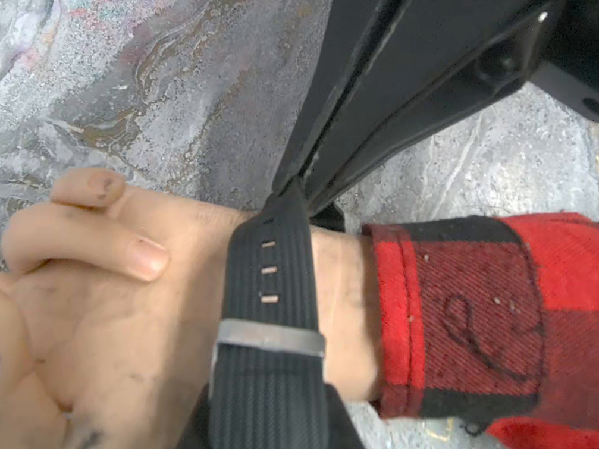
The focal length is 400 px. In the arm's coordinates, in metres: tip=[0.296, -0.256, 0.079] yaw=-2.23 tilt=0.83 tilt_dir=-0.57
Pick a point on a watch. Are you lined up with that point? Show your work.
Watch: at (268, 291)
Going straight down, the gripper lands at: (274, 408)
Gap right in the picture ~ 0.000 m
Gap up in the picture ~ 0.024 m
Picture right, in the arm's axes = (cos(yaw), sin(yaw)) = (cos(-2.23), sin(-2.23)) = (-0.612, -0.790)
Picture up, in the arm's axes = (-sin(yaw), cos(yaw)) = (0.790, -0.612)
Move = gap right * picture right + gap up * picture up = 0.000 * (-0.612, -0.790) + 0.024 * (0.790, -0.612) = (0.019, -0.015) m
Goal = tip + move = (0.296, -0.256) + (0.019, -0.015) = (0.315, -0.271) m
Length of the move = sqrt(0.019**2 + (-0.015)**2) = 0.024 m
Lined up (within 0.02 m)? 0.024 >= 0.02, so no
